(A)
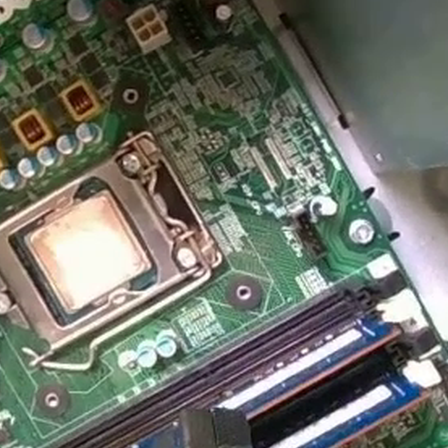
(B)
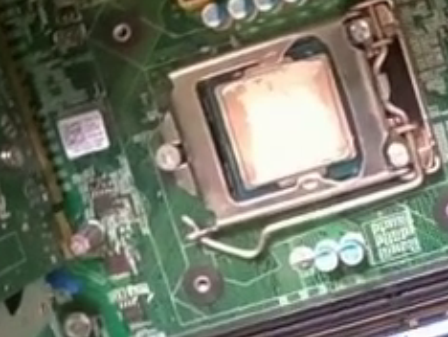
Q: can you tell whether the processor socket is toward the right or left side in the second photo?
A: Right.
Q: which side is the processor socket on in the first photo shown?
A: Left.
